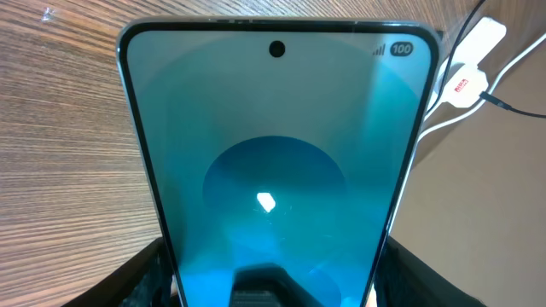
Input: In the left-right direction, how far is the phone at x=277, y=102 from the fingers? Report lengths in m.
Output: Looks like 0.002 m to the right.
Input: Up or down, and how much, to bring the fingers in line with the phone in the wrist camera picture? Report lengths in m.
Output: The phone is 0.054 m up.
